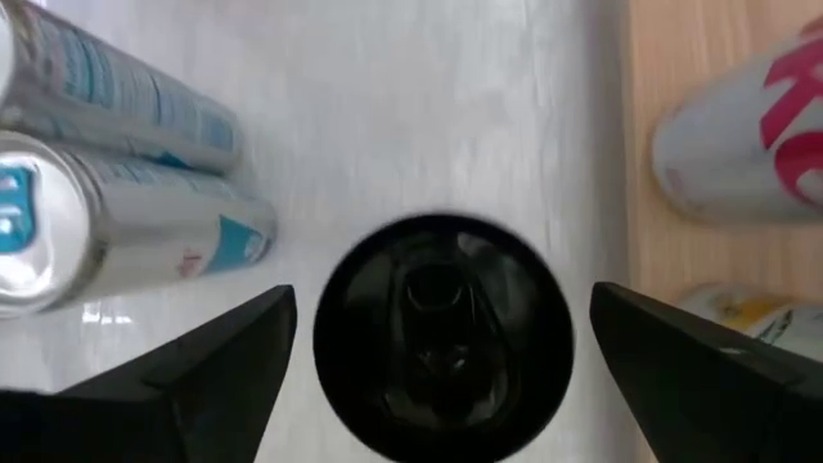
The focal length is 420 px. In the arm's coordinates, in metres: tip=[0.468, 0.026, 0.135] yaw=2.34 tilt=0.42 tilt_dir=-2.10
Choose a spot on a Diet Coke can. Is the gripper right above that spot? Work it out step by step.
Diet Coke can: pixel (738, 140)
Going straight down, the gripper lands at: (453, 272)
Error right in the picture ≈ 0.093 m
Error up in the picture ≈ 0.048 m
Picture right, in the arm's axes = (cos(yaw), sin(yaw)) = (cos(2.34), sin(2.34)) = (-0.696, 0.718)
Picture up, in the arm's axes = (-sin(yaw), cos(yaw)) = (-0.718, -0.696)
Move = error right × picture right + error up × picture up = 0.093 × (-0.696, 0.718) + 0.048 × (-0.718, -0.696) = (-0.099, 0.033) m
New position = tip + move = (0.468, 0.026) + (-0.099, 0.033) = (0.369, 0.059) m
Distance to move = √((-0.099)² + 0.033²) = 0.104 m
Lined up (within 0.02 m)? 0.104 ≥ 0.02, so no
